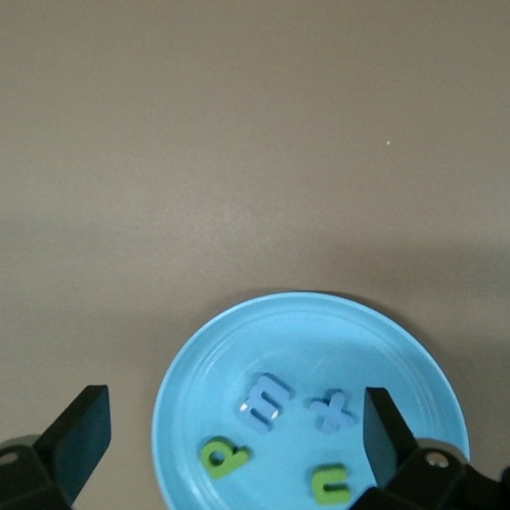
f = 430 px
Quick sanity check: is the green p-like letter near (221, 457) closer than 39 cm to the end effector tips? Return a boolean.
True
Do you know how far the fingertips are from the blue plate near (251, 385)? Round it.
14 cm from the fingertips.
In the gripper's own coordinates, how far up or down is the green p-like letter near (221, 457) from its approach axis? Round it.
It's 10 cm down in the gripper's frame.
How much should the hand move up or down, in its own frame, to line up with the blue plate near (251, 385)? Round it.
Go 4 cm down.
